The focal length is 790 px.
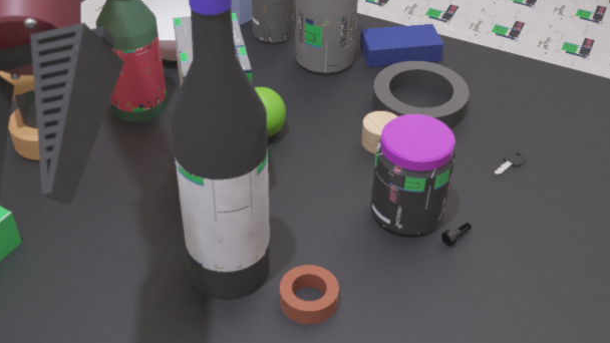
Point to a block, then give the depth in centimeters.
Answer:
(400, 44), 98.6 centimeters

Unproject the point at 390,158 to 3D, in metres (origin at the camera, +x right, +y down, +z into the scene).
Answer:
(0.080, -0.012, 0.729)

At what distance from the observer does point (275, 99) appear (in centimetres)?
86.0

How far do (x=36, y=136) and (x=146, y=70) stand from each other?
0.449 ft

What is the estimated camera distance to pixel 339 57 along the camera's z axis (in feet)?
3.169

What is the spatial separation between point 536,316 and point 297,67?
0.444 m

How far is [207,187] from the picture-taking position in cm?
62.4

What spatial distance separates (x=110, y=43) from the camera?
36.8cm

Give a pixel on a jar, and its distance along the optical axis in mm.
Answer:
[412, 174], 725 mm

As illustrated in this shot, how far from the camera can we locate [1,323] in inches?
27.35

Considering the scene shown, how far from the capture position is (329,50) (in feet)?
3.132

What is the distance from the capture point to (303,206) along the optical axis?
0.811m

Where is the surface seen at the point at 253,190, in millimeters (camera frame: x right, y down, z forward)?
(-42, 15, 640)

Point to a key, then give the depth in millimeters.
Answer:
(512, 160), 863 millimeters

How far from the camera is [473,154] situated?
875 mm
